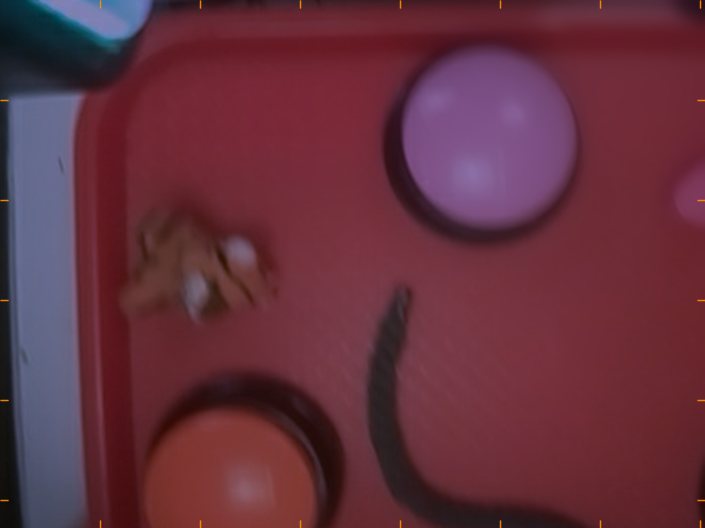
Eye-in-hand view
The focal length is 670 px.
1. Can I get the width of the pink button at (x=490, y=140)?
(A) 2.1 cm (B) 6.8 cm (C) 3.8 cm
(B) 6.8 cm
